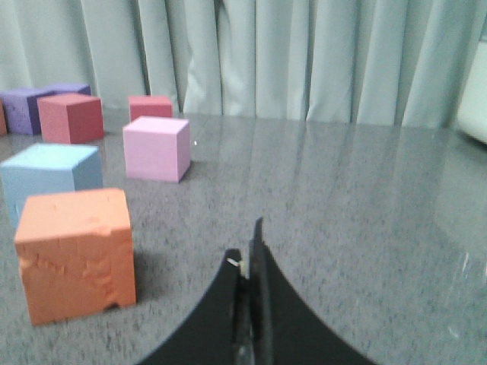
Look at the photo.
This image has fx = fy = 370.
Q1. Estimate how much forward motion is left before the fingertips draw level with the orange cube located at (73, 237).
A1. 0.096 m

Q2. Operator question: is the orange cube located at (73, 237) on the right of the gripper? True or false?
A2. False

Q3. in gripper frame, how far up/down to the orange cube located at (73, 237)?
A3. Down by 0.042 m

